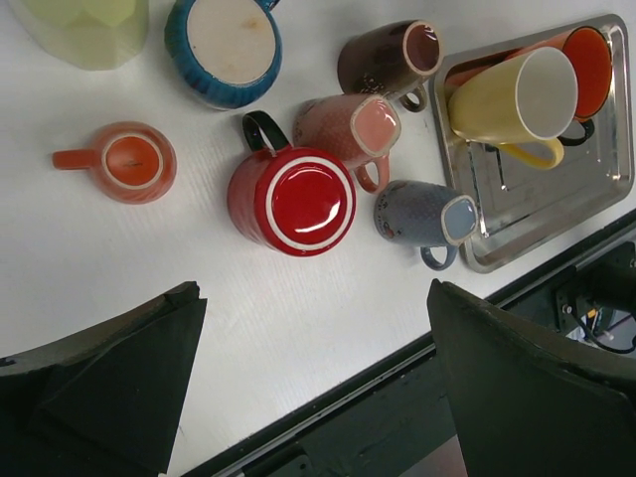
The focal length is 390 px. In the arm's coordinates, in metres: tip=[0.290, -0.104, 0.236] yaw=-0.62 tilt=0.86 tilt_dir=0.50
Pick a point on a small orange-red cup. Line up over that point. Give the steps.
Small orange-red cup: at (129, 158)
Where the gripper would land: (206, 235)
Offset right in the picture ≈ -0.059 m
Offset up in the picture ≈ 0.060 m
Picture right, in the arm's axes = (cos(yaw), sin(yaw)) = (cos(-0.62), sin(-0.62)) = (0.814, -0.581)
Picture up, in the arm's axes = (-sin(yaw), cos(yaw)) = (0.581, 0.814)
Move = offset right * picture right + offset up * picture up = -0.059 * (0.814, -0.581) + 0.060 * (0.581, 0.814) = (-0.013, 0.083) m
Target = tip + move = (0.290, -0.104) + (-0.013, 0.083) = (0.277, -0.021) m
Length of the move = sqrt((-0.013)^2 + 0.083^2) = 0.084 m
Already lined up (within 0.02 m)? 0.084 >= 0.02, so no
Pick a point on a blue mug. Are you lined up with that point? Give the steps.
Blue mug: at (224, 45)
Where the gripper would land: (206, 235)
Offset right in the picture ≈ 0.004 m
Offset up in the picture ≈ 0.138 m
Picture right, in the arm's axes = (cos(yaw), sin(yaw)) = (cos(-0.62), sin(-0.62)) = (0.814, -0.581)
Picture up, in the arm's axes = (-sin(yaw), cos(yaw)) = (0.581, 0.814)
Move = offset right * picture right + offset up * picture up = 0.004 * (0.814, -0.581) + 0.138 * (0.581, 0.814) = (0.083, 0.110) m
Target = tip + move = (0.290, -0.104) + (0.083, 0.110) = (0.373, 0.006) m
Length of the move = sqrt(0.083^2 + 0.110^2) = 0.138 m
Lined up (within 0.02 m)? 0.138 >= 0.02, so no
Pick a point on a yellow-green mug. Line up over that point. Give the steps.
Yellow-green mug: at (515, 84)
Where the gripper would land: (206, 235)
Offset right in the picture ≈ 0.246 m
Offset up in the picture ≈ 0.130 m
Picture right, in the arm's axes = (cos(yaw), sin(yaw)) = (cos(-0.62), sin(-0.62)) = (0.814, -0.581)
Picture up, in the arm's axes = (-sin(yaw), cos(yaw)) = (0.581, 0.814)
Move = offset right * picture right + offset up * picture up = 0.246 * (0.814, -0.581) + 0.130 * (0.581, 0.814) = (0.276, -0.037) m
Target = tip + move = (0.290, -0.104) + (0.276, -0.037) = (0.566, -0.141) m
Length of the move = sqrt(0.276^2 + (-0.037)^2) = 0.278 m
Already lined up (within 0.02 m)? 0.278 >= 0.02, so no
